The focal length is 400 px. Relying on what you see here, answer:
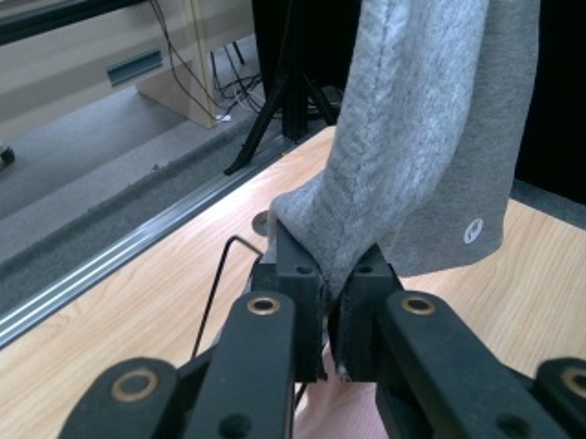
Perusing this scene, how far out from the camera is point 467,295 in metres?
0.447

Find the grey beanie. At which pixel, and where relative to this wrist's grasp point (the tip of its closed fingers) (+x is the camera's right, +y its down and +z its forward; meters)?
(420, 138), offset (0.025, -0.027, -0.020)

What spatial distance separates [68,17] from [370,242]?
39.47 inches

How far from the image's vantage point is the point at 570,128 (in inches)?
47.05

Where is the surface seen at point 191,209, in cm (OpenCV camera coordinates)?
(-35.8, -3.5, 138.5)

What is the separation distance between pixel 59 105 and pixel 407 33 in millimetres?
1413

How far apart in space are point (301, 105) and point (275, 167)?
3.444ft

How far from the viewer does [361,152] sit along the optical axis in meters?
0.080

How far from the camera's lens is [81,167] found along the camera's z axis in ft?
5.076

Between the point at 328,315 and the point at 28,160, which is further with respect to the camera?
the point at 28,160

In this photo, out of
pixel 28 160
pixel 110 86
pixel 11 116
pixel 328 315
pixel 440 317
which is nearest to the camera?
pixel 440 317

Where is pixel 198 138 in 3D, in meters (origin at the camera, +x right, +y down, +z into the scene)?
(-0.407, -0.350, 1.693)

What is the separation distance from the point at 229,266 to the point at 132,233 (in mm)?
944

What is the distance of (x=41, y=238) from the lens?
1.289 m

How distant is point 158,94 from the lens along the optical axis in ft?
6.088

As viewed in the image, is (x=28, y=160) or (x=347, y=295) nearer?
(x=347, y=295)

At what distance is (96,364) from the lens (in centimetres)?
38.7

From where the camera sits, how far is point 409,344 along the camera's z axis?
0.209ft
